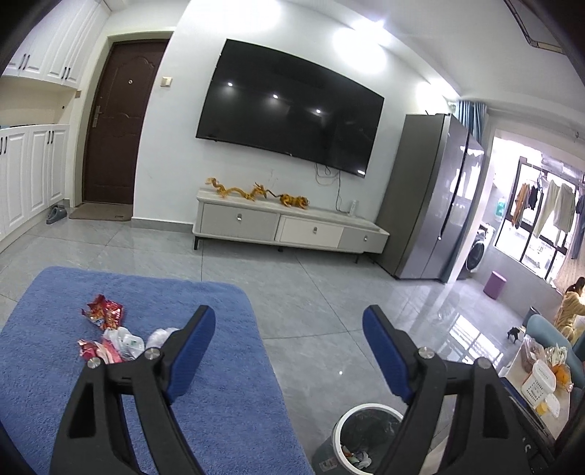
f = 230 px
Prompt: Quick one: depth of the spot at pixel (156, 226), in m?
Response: ~1.691 meters.

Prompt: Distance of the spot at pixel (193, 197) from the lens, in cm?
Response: ~170.4 centimeters.

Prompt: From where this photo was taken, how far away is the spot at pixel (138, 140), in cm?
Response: ~177.6 centimeters.

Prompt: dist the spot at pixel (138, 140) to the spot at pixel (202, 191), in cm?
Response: ~116.2 centimeters.

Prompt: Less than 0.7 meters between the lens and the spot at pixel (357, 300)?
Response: No.

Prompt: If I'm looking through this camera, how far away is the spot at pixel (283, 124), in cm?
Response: ~161.0 centimeters.

